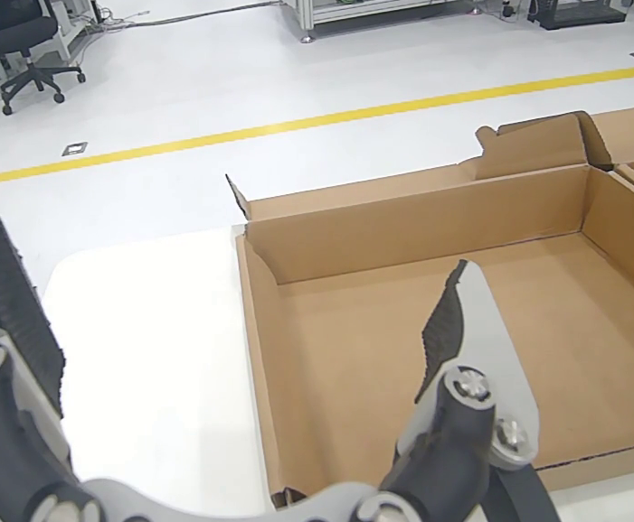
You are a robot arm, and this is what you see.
am i right that the spot at pixel (506, 224) is further from camera than the spot at pixel (199, 97)
Nope.
How far does the camera sit from the spot at pixel (298, 112), in m? Reply in plain English.
The distance from the camera to the spot at pixel (298, 112) is 2.2 m.
What is the distance between the spot at pixel (440, 90) and the spot at pixel (298, 112), measured point to point, in m? Reply in plain English.
As the crow flies, the spot at pixel (440, 90) to the spot at pixel (298, 112) is 0.7 m.
Which sits closer to the camera, the spot at pixel (587, 503) or the spot at pixel (303, 142), in this frame? Reply in plain English.
In the comparison between the spot at pixel (587, 503) and the spot at pixel (303, 142), the closer to the camera is the spot at pixel (587, 503).
